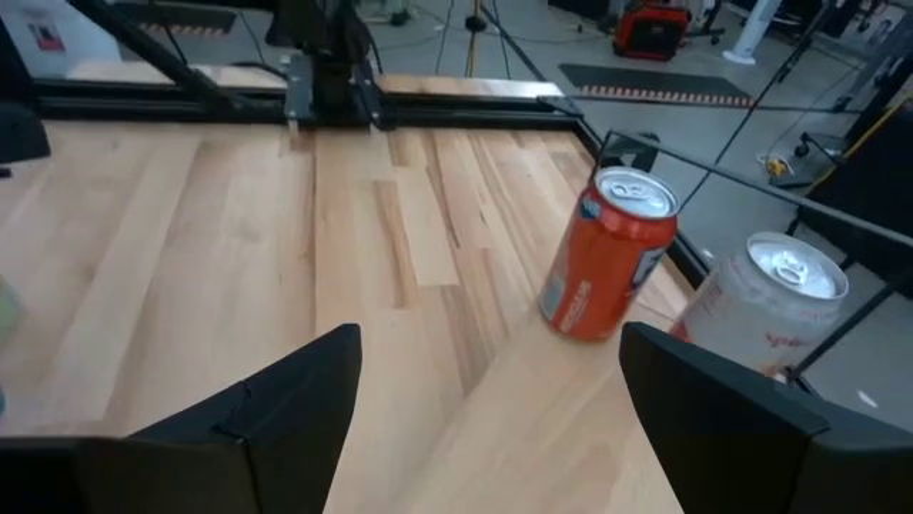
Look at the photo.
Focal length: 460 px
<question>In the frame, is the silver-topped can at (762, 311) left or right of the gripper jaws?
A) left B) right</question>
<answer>B</answer>
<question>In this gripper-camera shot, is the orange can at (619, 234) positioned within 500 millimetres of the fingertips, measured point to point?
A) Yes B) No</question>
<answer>A</answer>
